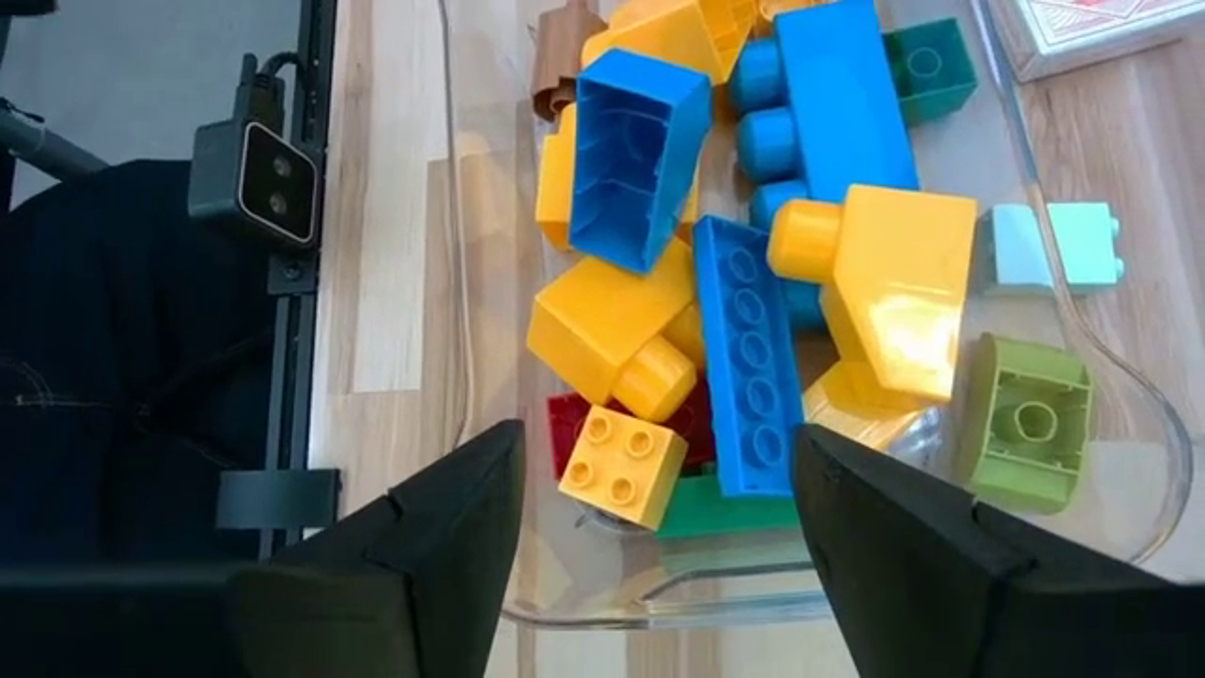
Q1. How wide must the gripper open to fit around the yellow brick seen at (629, 452), in centimeters?
A1. Just about 3.5 cm.

